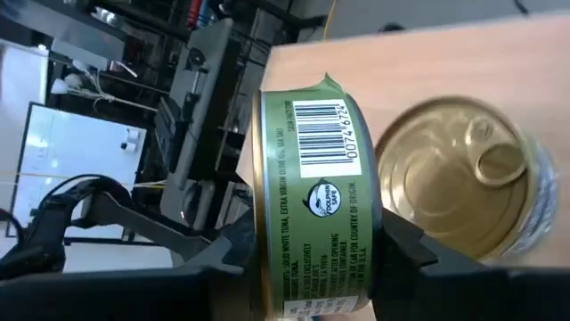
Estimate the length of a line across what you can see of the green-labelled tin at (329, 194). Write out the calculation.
Actual size ~ 3.4 cm
Opposite edges: (254, 201), (378, 190)
Size in the image = sqrt((378 - 254)**2 + (201 - 190)**2) = 124 px
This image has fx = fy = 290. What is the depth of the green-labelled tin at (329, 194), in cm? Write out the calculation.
Distance from the camera = focal length * actual size / size in the image = 290 * 3.4 / 124 = 8.0 cm
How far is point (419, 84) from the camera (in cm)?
20.1
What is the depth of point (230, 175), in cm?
80.8
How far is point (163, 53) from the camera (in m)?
3.18
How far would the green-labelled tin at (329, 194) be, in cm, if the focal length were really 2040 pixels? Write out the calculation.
Distance from the camera = focal length * actual size / size in the image = 2040 * 3.4 / 124 = 55.9 cm
